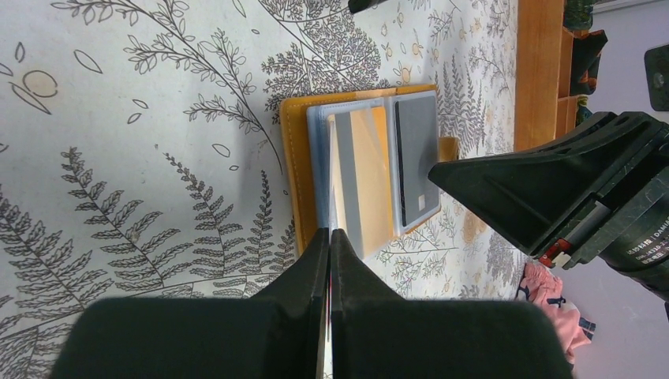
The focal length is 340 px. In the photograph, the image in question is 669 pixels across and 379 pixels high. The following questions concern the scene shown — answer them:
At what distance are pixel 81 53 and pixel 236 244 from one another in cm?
8.6

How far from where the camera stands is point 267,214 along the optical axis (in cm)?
15.9

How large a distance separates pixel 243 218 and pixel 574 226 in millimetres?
191

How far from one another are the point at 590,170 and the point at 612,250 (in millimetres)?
53

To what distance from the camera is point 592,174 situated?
0.649 feet

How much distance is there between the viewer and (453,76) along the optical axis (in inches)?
11.70

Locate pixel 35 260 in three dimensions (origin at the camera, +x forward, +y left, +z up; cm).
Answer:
(9.8, 8.8, -2.0)

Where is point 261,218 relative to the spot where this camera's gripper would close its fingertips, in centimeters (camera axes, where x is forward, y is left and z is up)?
(0.8, 3.2, 0.7)

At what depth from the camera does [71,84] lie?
0.328 ft

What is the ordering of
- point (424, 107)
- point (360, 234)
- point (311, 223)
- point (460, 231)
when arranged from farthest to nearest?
point (460, 231) → point (424, 107) → point (360, 234) → point (311, 223)

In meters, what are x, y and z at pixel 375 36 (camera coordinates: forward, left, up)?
(0.209, -0.024, 0.096)

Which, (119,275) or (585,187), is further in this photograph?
(585,187)

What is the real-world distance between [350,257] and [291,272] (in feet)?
0.07

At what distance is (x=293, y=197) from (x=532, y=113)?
0.40 metres

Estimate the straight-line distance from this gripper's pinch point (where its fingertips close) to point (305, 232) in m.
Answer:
0.02

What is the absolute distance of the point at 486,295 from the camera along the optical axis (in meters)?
0.43

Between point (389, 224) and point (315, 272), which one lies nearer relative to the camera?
point (315, 272)

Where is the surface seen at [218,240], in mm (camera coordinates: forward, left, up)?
(141, 49, -20)

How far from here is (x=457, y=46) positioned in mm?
299

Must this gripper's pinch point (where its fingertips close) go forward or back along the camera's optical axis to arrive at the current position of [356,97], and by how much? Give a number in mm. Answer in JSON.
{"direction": "forward", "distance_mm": 42}

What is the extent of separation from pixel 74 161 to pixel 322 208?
101 mm

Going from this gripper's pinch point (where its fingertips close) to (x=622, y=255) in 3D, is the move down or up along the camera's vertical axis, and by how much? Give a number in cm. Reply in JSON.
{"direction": "down", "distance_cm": 1.9}

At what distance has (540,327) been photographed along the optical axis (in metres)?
0.03

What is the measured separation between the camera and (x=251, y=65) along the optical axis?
14.5cm

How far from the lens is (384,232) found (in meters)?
0.21

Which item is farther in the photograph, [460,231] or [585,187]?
[460,231]

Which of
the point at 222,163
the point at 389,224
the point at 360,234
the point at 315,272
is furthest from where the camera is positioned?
the point at 389,224
